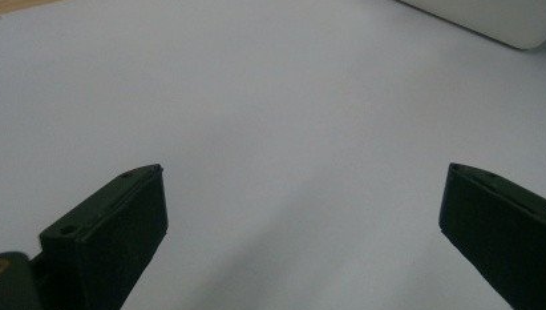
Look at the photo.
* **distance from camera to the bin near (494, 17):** 30.4 centimeters
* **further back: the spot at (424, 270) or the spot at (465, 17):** the spot at (465, 17)
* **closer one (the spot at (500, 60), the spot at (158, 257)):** the spot at (158, 257)
